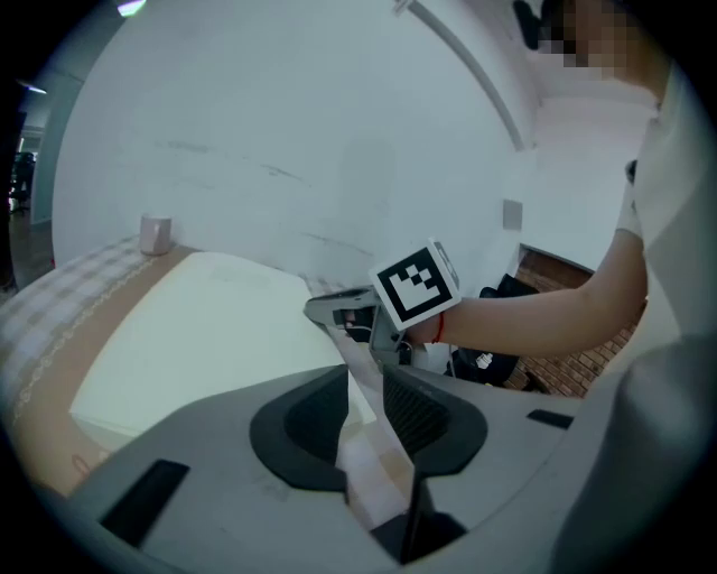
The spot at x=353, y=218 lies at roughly 56.2 cm from the camera.
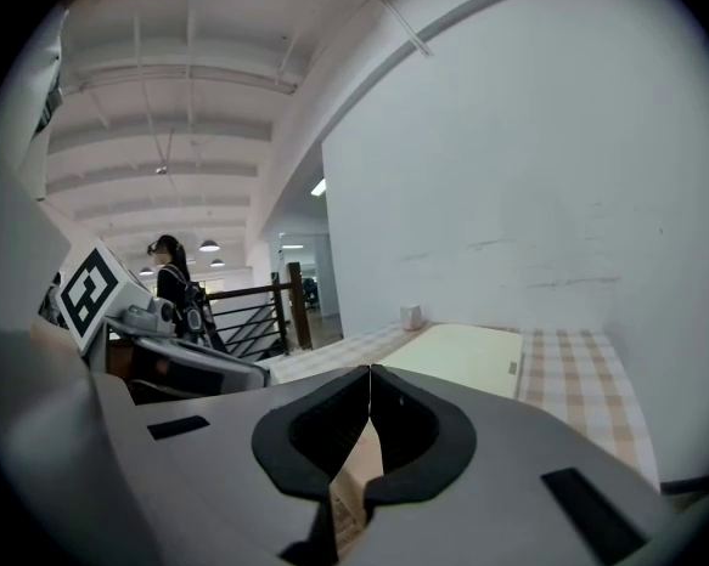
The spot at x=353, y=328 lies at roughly 112.9 cm from the camera.
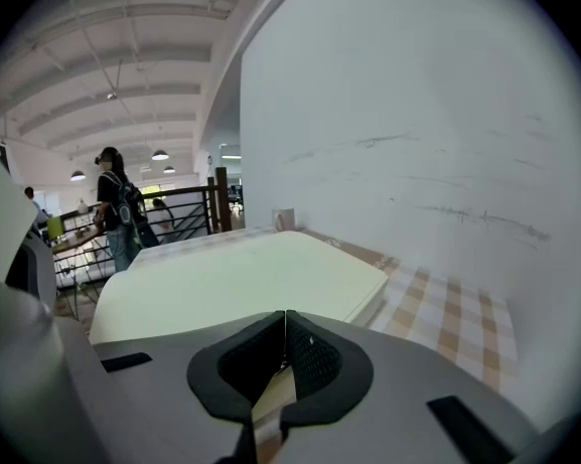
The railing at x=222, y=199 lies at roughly 186.5 cm from the camera.
